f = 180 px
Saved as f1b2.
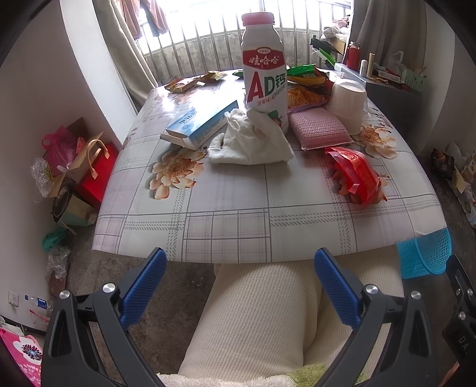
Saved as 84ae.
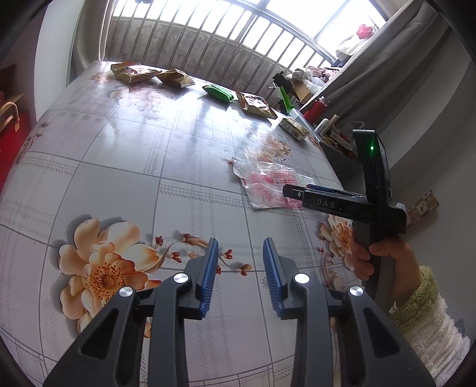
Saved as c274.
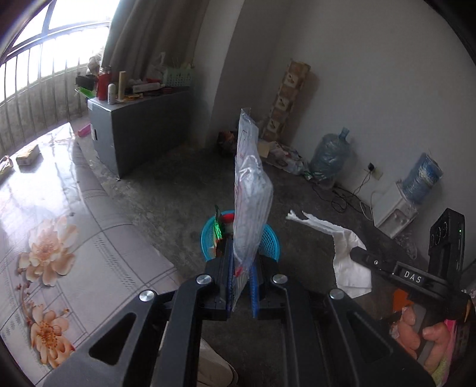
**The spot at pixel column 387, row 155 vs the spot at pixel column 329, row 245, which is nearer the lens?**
The spot at pixel column 329, row 245

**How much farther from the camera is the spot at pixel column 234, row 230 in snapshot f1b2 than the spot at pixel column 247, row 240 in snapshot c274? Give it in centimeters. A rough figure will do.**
11cm

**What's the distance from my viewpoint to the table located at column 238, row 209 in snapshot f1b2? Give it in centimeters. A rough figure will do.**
About 21cm

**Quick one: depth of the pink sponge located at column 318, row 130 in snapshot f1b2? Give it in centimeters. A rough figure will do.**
About 23cm

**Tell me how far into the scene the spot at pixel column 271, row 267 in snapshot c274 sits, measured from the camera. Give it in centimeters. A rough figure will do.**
About 9cm

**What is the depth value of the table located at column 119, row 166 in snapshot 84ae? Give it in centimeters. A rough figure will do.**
About 16cm

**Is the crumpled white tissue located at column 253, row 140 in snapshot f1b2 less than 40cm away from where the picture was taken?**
Yes

